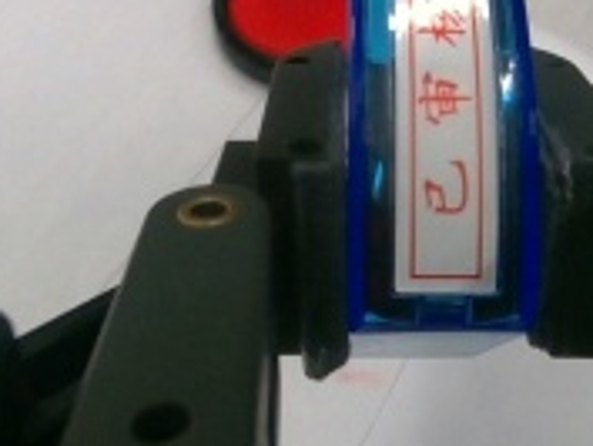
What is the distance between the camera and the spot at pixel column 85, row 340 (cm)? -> 7.9
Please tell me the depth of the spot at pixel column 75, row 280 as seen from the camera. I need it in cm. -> 23.4
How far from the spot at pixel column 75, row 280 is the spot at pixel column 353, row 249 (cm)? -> 15.9
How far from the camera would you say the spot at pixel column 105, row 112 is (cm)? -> 26.5
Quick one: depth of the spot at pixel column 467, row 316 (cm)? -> 9.6
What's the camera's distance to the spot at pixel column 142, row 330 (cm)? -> 6.5
